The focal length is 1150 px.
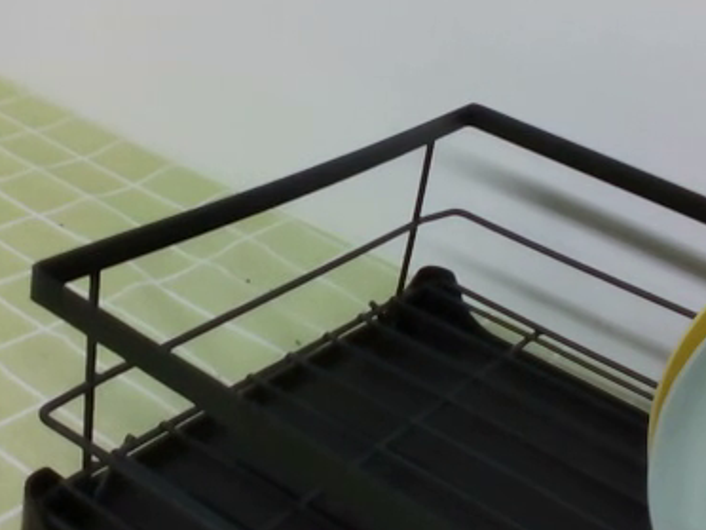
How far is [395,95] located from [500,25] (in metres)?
0.078

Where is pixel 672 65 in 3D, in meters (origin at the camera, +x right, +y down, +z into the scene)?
(0.152, -0.094, 0.566)

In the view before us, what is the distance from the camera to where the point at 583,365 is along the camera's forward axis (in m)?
0.633

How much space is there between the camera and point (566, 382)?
61.6 centimetres

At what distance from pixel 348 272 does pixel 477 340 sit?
101mm

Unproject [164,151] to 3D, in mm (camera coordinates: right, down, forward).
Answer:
(-128, -77, 784)

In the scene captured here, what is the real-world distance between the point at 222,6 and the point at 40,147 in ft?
0.525

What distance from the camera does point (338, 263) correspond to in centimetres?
62.1

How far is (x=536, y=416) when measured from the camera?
0.585 meters

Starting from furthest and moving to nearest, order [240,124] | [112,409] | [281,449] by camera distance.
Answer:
[240,124], [112,409], [281,449]

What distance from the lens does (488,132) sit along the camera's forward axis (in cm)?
60.8

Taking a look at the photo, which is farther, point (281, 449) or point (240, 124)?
point (240, 124)

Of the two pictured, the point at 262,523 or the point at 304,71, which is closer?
the point at 262,523

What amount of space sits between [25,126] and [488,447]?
416 millimetres

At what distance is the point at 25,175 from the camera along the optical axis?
0.726m

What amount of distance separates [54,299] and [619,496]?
0.285 meters

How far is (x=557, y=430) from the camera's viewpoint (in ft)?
1.896

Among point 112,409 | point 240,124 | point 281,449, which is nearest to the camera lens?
point 281,449

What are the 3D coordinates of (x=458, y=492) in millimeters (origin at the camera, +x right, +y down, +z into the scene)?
(48, 103, 516)

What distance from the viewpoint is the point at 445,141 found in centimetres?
66.5

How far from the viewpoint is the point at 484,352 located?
628 mm

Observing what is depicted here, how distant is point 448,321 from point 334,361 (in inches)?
3.25

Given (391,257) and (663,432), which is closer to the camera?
(663,432)
